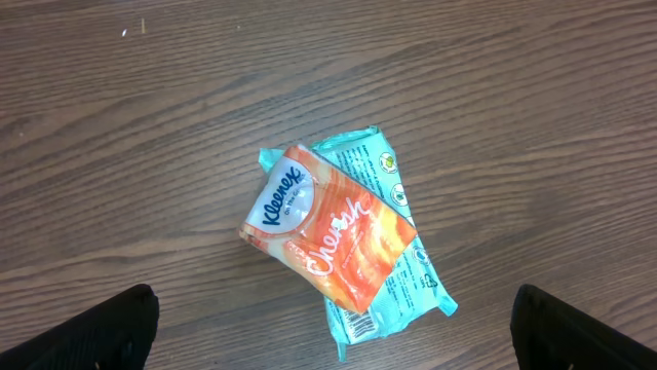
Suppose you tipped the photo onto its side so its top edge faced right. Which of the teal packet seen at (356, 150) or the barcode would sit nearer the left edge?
The barcode
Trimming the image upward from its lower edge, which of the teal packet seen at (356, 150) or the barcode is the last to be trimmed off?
The teal packet
